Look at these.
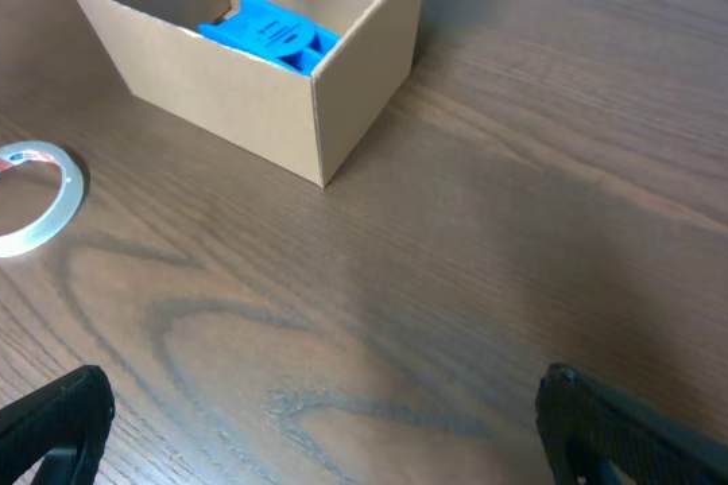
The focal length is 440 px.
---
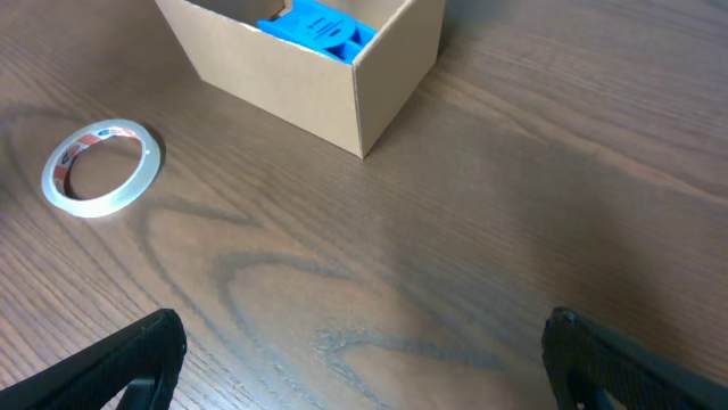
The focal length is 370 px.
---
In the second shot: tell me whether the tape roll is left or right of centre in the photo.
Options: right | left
left
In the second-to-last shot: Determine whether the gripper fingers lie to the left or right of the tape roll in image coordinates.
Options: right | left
right
